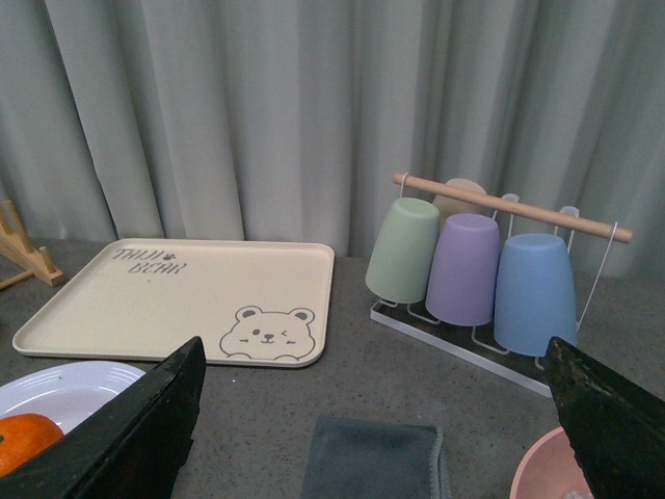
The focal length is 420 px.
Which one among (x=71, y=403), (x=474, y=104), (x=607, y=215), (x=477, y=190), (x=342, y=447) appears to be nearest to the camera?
(x=342, y=447)

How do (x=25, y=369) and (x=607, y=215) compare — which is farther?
(x=607, y=215)

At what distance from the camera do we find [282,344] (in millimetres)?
501

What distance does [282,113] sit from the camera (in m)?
0.58

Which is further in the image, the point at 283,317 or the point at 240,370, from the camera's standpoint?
the point at 283,317

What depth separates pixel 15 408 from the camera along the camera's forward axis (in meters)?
0.40

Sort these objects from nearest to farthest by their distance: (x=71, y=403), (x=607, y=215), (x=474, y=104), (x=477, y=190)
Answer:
(x=71, y=403) → (x=477, y=190) → (x=474, y=104) → (x=607, y=215)

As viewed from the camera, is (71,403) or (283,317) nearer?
(71,403)

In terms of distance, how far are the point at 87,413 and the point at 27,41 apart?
19.37 inches

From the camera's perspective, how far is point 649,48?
530 millimetres

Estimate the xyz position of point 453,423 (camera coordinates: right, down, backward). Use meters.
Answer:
(0.119, 0.167, -0.406)

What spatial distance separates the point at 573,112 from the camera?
21.76 inches

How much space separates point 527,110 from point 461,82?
0.358ft

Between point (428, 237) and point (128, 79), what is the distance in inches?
18.84

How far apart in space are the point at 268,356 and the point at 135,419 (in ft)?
1.40

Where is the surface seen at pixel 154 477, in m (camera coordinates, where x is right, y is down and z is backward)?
(-0.034, 0.042, -0.077)

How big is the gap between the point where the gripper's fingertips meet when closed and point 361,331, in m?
0.43

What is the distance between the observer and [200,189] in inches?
25.30

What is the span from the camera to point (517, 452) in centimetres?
37.9

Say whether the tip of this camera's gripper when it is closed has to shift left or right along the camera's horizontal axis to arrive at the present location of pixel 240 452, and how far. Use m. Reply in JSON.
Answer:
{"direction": "left", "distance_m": 0.093}

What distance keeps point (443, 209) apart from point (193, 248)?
41.7 centimetres

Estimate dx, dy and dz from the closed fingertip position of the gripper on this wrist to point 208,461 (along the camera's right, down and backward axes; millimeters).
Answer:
(-121, 165, -272)

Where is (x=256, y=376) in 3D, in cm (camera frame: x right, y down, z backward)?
(-8.5, 13.6, -45.9)

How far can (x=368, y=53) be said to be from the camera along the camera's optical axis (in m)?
0.56

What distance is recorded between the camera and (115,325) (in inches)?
21.03

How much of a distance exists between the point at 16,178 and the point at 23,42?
0.24 metres

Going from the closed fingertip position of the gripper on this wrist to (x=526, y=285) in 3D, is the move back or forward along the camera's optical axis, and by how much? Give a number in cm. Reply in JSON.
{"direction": "forward", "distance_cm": 29.0}
